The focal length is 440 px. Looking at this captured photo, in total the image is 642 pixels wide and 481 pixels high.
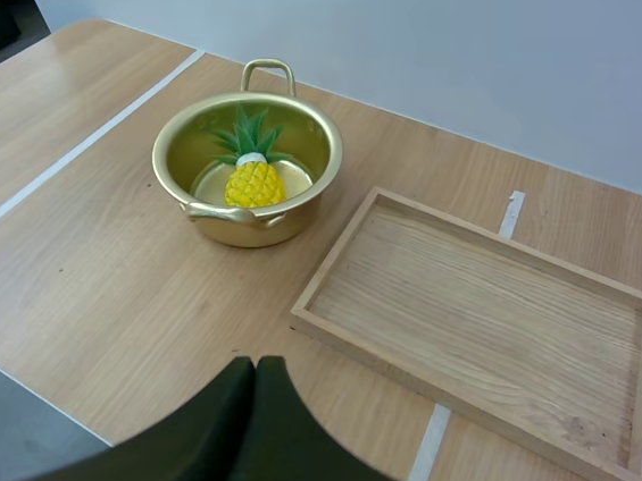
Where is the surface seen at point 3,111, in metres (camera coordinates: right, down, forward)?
(-0.379, -0.154, 0.515)

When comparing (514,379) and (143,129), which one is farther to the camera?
(143,129)

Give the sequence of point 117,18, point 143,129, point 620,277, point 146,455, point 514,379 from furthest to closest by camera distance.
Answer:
point 117,18 > point 143,129 > point 620,277 > point 514,379 > point 146,455

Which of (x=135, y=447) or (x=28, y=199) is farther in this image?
(x=28, y=199)

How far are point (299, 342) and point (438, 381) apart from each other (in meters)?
0.109

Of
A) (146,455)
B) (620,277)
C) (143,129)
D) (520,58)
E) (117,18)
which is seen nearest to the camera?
(146,455)

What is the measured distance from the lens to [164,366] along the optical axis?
13.07 inches

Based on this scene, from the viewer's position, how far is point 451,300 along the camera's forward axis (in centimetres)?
36.9

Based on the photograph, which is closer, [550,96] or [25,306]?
[25,306]

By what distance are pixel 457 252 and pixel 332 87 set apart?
276mm

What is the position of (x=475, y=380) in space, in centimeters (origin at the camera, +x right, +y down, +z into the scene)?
(11.5, 10.5, 32.7)

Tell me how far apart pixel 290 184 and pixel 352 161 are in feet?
0.266

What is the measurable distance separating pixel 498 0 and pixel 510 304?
0.885 feet

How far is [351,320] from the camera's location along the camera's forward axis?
35.4 centimetres

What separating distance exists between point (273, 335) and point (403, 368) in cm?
10.6

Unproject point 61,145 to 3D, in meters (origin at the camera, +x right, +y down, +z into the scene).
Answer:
(-0.289, -0.106, 0.483)

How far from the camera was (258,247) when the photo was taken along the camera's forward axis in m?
0.406

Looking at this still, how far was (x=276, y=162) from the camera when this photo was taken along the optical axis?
0.463m

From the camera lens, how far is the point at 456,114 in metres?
0.501

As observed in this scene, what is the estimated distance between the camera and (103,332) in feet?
1.139

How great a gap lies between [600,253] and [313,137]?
291 millimetres

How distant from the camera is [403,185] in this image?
46.3 centimetres

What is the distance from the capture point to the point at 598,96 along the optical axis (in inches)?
16.54
